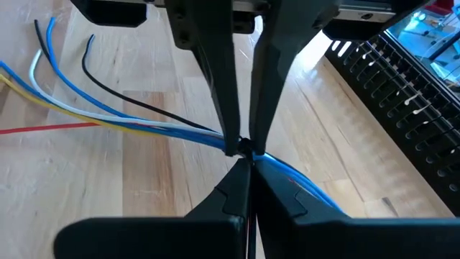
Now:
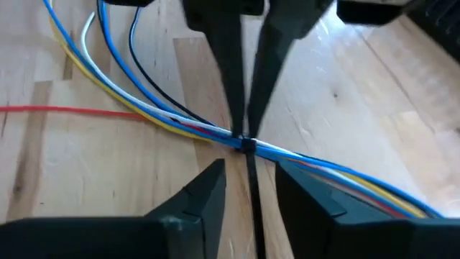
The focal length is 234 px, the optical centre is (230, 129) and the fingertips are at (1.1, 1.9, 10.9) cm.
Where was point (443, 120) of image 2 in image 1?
[372, 188]
